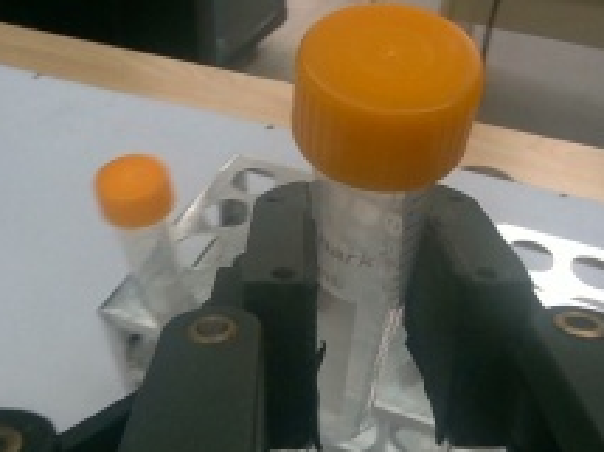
**Question:** How far away does the spot at (391, 273) sit from the point where this was shot? Use a full sentence.
**Answer:** The spot at (391, 273) has a depth from the camera of 3.3in.

**Question:** How far away does the spot at (226, 49) sit from the point where this was shot? Use a full sentence.
**Answer:** The spot at (226, 49) has a depth from the camera of 69.7in.

**Question:** How far away does the orange-capped tube at (383, 169) sit from the point where this was shot? Use a full sentence.
**Answer:** The orange-capped tube at (383, 169) has a depth from the camera of 2.4in.

**Question:** How far away does the spot at (394, 29) sit from the point where this was shot? Use a full sentence.
**Answer:** The spot at (394, 29) has a depth from the camera of 2.5in.

**Question:** How far away does the spot at (338, 4) sit from the point where this was shot? Use a full sentence.
**Answer:** The spot at (338, 4) has a depth from the camera of 95.4in.

